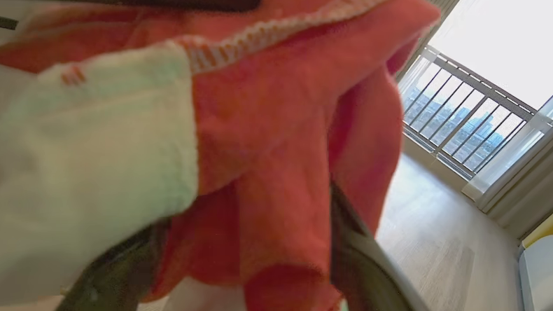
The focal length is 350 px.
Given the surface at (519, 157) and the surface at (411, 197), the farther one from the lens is the surface at (519, 157).
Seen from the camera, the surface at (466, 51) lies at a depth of three hundred forty-one centimetres.
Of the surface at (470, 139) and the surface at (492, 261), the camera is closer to the surface at (492, 261).
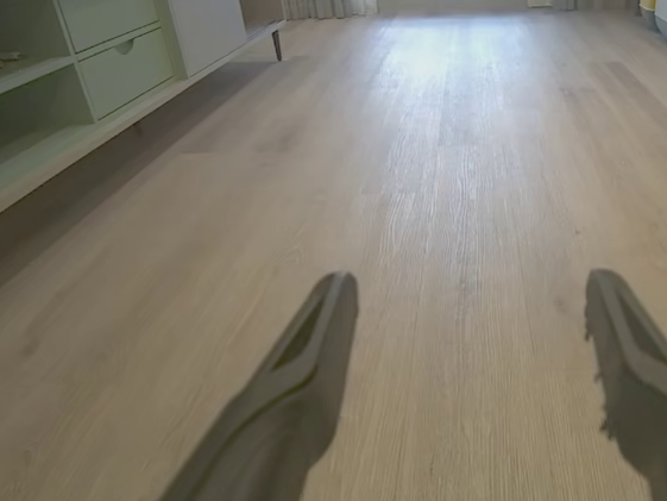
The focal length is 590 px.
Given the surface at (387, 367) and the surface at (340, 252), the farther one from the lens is the surface at (340, 252).
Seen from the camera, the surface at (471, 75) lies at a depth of two hundred seventeen centimetres.
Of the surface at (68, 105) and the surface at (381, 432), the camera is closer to the surface at (381, 432).
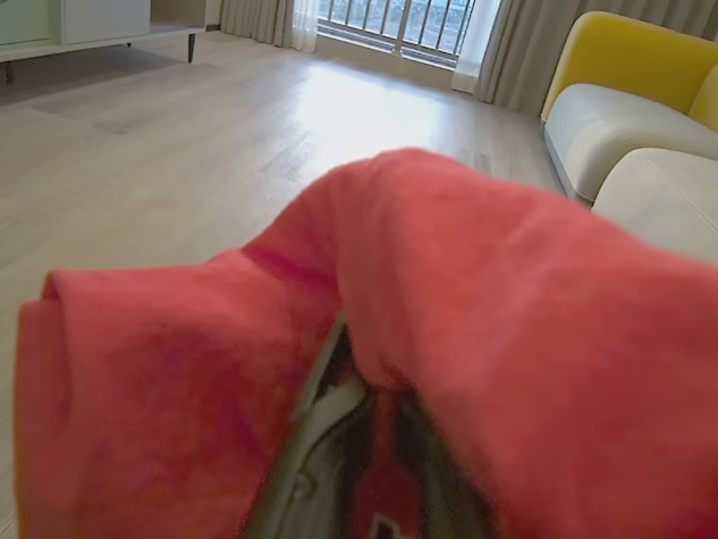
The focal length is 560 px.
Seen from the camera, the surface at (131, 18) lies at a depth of one hundred ninety-nine centimetres.
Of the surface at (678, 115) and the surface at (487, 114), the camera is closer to the surface at (678, 115).
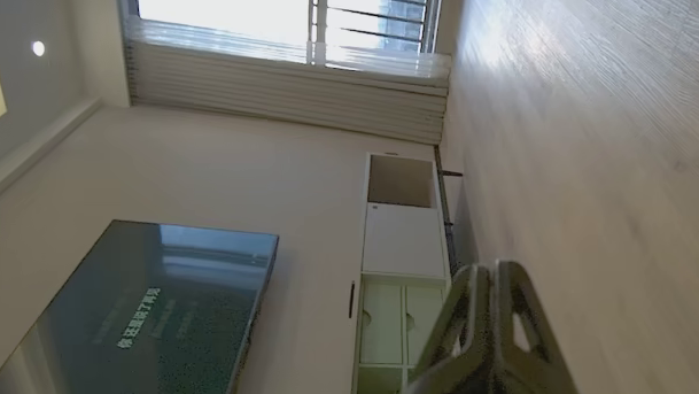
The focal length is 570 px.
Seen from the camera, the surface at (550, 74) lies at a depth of one hundred fifty-six centimetres.
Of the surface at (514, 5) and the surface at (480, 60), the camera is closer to the surface at (514, 5).
